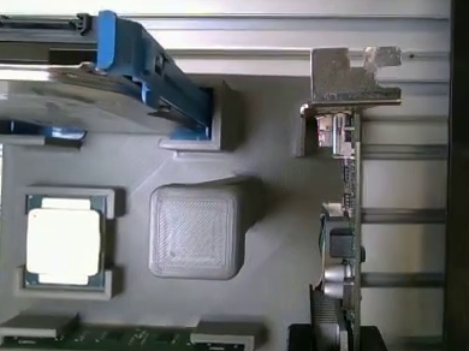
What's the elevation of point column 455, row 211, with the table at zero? Approximately 0.017 meters.
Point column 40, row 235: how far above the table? Approximately 0.022 meters.
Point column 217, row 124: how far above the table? Approximately 0.043 meters.
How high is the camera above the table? Approximately 0.285 meters.
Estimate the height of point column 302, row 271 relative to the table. Approximately 0.000 meters.
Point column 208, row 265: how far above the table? Approximately 0.144 meters.
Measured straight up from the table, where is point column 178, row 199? Approximately 0.144 meters.
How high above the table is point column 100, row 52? Approximately 0.164 meters.
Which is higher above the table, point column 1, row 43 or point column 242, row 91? Point column 1, row 43.
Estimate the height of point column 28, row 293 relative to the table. Approximately 0.018 meters.
